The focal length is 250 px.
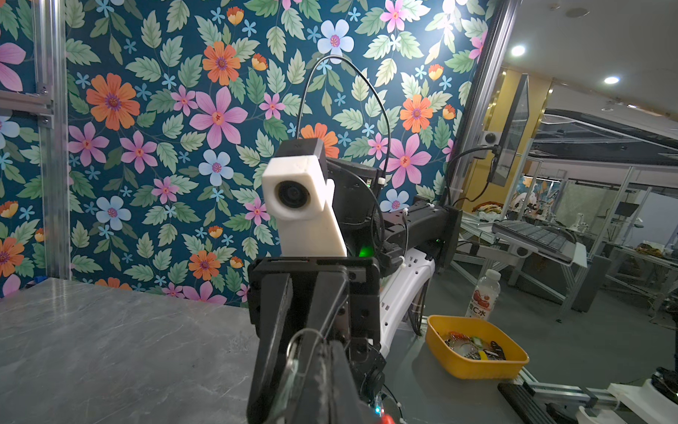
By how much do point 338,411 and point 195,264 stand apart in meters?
0.769

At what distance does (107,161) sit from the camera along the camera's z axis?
0.617 metres

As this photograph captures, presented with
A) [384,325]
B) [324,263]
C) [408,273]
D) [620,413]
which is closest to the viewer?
[324,263]

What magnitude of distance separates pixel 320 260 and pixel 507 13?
0.757m

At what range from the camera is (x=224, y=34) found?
582 mm

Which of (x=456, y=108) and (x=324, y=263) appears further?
(x=456, y=108)

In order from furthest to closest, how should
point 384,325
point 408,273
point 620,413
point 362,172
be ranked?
point 620,413, point 408,273, point 384,325, point 362,172

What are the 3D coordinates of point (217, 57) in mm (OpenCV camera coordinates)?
(-293, -346, 592)

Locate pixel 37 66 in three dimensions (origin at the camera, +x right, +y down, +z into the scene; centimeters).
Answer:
(-67.1, -30.4, 53.0)

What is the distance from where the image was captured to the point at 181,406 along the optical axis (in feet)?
1.335

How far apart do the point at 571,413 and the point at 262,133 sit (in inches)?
38.25

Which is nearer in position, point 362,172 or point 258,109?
point 362,172

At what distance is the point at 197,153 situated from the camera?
25.12 inches

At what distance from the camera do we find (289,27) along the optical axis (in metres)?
0.592

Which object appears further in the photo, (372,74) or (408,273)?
(372,74)

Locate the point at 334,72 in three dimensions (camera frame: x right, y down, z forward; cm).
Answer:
(-1.3, -32.5, 62.7)

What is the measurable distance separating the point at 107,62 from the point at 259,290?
73.6 centimetres

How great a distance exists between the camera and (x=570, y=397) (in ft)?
2.053

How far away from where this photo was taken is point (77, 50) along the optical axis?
559mm

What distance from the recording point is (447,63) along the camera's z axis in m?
0.650

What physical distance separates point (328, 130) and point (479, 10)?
1.502 ft

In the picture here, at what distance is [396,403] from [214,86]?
2.580 feet

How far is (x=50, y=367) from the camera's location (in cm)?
40.7
